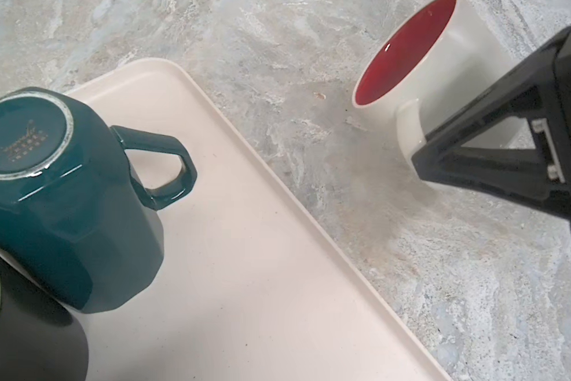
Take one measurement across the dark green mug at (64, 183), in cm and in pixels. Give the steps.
Actual size ≈ 7.9 cm
Opposite edges: (29, 272), (94, 111)
Size in pixels = √((94 − 29)² + (272 − 111)²) = 174 px
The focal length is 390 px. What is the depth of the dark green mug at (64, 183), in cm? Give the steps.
Depth = focal length × actual size / size in pixels = 390 × 7.9 / 174 = 17.7 cm
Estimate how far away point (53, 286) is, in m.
0.20
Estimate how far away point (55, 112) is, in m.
0.17
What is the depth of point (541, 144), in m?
0.15
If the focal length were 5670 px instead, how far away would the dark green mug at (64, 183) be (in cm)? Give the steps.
Depth = focal length × actual size / size in pixels = 5670 × 7.9 / 174 = 257.4 cm
